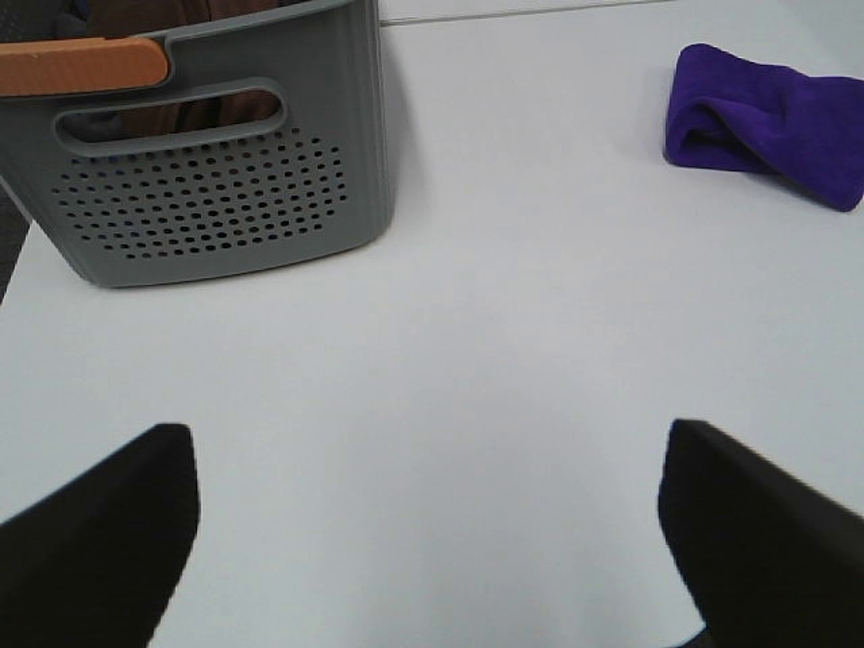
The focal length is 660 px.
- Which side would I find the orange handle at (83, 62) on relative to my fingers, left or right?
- left
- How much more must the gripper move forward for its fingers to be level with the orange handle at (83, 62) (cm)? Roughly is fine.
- about 24 cm
